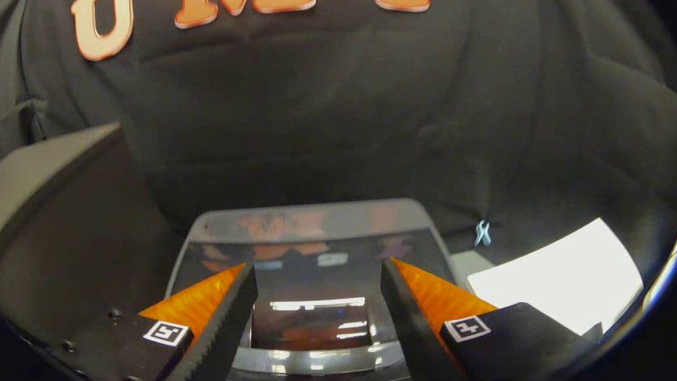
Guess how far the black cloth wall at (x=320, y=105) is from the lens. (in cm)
Roughly 66.1 centimetres.
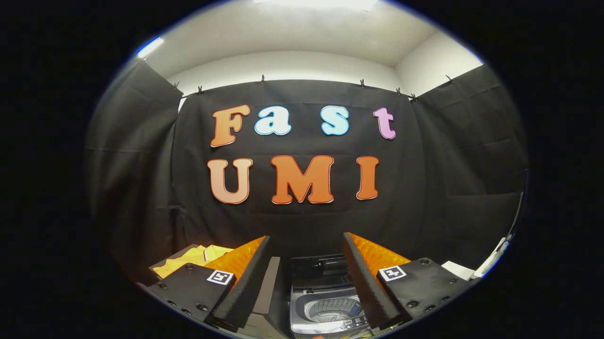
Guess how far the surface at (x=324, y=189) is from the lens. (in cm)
Roughly 89.8 centimetres.
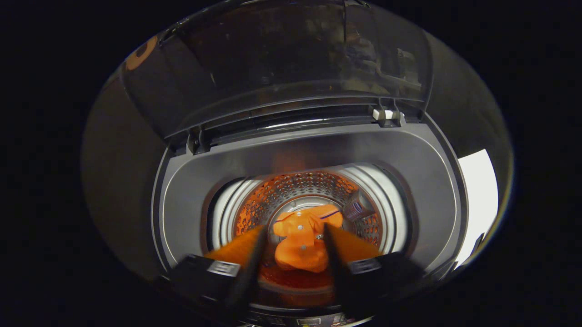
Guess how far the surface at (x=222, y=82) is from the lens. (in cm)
Roughly 13.5 centimetres.
